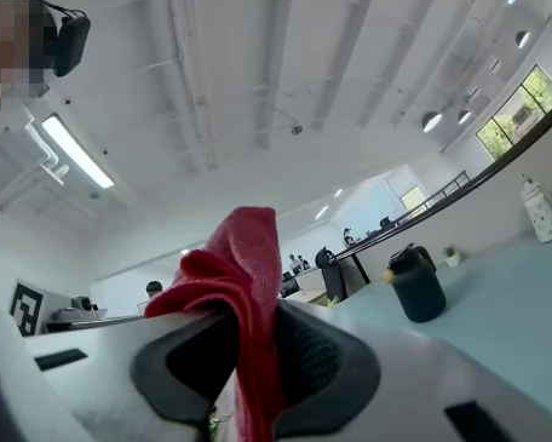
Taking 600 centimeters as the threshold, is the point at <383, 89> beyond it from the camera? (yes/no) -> no
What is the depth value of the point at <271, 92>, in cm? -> around 244.2 centimeters
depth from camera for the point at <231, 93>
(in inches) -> around 88.2 inches
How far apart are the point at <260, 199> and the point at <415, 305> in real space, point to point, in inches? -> around 115.5 inches
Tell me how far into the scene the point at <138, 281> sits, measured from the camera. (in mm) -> around 3495 millimeters
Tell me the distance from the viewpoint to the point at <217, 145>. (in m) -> around 2.952 meters
